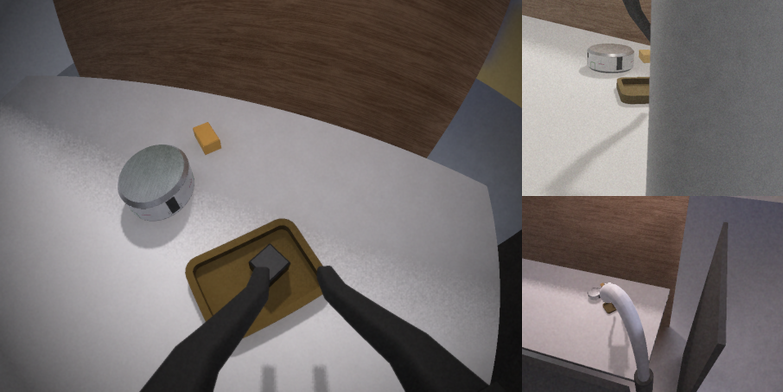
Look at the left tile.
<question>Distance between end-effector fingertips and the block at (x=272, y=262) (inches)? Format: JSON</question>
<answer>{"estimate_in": 1.8}</answer>
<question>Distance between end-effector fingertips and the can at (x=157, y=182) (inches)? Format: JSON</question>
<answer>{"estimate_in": 6.3}</answer>
